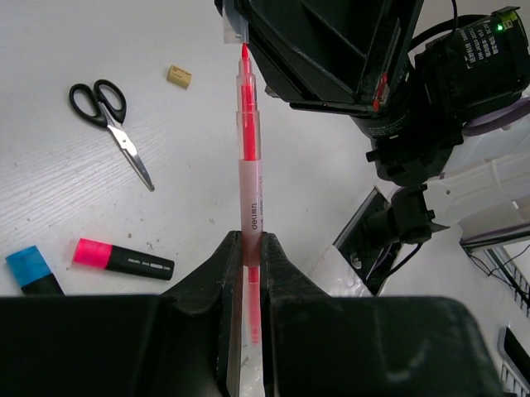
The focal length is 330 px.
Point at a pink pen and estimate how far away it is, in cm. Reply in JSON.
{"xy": [251, 198], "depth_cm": 13.9}
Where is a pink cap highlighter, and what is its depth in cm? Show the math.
Position in the image: (94, 254)
Edge pixels: (75, 250), (173, 271)
Size in pixels = sqrt((173 - 75)^2 + (271 - 250)^2) = 100 px
Physical size: about 10.4 cm
Depth = focal length * physical size / size in pixels = 330 * 10.4 / 100 = 34.3 cm
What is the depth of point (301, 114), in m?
0.63
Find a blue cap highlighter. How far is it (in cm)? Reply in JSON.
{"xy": [36, 279], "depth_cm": 29.9}
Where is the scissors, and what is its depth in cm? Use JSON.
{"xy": [108, 117], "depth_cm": 40.3}
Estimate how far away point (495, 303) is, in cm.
79.8
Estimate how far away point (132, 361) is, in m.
0.03
